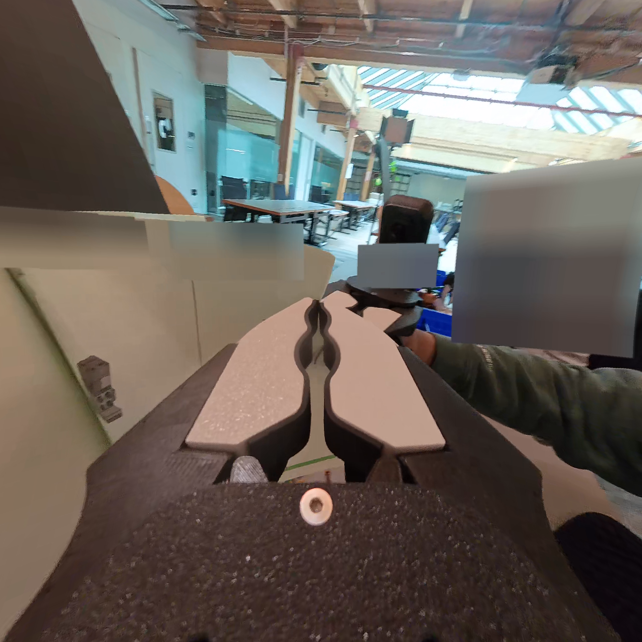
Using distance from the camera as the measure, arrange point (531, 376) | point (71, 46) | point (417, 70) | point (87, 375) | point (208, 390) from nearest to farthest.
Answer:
1. point (208, 390)
2. point (87, 375)
3. point (71, 46)
4. point (531, 376)
5. point (417, 70)

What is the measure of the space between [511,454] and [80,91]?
1.094ft

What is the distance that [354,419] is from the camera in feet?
0.228

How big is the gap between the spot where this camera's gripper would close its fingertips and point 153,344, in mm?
91

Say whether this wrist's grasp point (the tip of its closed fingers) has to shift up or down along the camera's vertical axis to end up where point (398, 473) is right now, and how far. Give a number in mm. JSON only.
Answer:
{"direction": "down", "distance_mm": 42}

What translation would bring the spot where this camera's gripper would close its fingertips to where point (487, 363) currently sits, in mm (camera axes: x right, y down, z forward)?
(207, 62, 189)

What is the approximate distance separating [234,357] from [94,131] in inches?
9.62

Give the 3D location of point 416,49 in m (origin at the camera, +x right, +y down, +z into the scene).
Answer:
(1.386, -3.940, 3.911)

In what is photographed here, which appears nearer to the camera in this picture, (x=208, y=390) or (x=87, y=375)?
(x=208, y=390)

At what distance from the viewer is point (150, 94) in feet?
13.862

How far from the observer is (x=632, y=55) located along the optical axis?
3.385 m

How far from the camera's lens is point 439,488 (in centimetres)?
5.6

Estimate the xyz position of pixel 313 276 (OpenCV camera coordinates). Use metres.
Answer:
(-0.004, -0.025, 0.149)

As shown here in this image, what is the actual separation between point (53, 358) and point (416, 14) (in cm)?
575.0

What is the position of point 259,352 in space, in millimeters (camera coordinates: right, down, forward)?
(-21, 11, 91)

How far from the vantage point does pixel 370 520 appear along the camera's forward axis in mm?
47

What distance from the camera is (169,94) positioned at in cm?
450.5

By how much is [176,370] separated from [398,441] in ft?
0.408

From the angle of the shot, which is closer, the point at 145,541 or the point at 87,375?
the point at 145,541

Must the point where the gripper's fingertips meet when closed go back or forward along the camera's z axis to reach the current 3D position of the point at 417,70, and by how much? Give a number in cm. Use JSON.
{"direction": "forward", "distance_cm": 396.8}

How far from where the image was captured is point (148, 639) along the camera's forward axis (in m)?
0.036

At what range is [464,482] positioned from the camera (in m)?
0.057

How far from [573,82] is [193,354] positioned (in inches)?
203.10

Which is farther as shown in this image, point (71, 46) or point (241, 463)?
point (71, 46)

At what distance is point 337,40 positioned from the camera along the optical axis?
397.6 cm

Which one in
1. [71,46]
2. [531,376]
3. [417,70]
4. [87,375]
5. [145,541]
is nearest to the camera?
[145,541]

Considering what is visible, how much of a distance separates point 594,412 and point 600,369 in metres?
0.063
